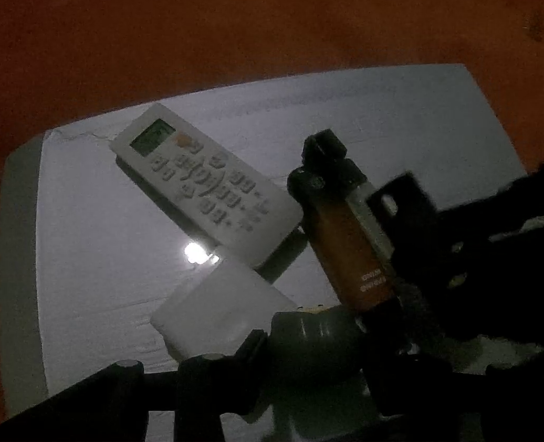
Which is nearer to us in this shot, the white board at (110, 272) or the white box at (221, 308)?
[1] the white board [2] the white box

[2]

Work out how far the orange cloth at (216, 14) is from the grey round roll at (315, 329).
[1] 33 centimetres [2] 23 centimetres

[1]

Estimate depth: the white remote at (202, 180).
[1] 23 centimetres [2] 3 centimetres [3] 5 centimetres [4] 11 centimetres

[1]

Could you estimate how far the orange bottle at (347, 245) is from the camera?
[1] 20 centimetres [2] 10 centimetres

[1]

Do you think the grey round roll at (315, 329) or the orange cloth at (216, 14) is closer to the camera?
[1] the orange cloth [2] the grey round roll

[2]

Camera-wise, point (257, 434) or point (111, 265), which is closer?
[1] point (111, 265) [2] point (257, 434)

[2]

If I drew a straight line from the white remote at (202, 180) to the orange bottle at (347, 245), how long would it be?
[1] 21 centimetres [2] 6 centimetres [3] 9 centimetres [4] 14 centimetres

[3]

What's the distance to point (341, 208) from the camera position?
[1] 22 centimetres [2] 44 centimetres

[1]

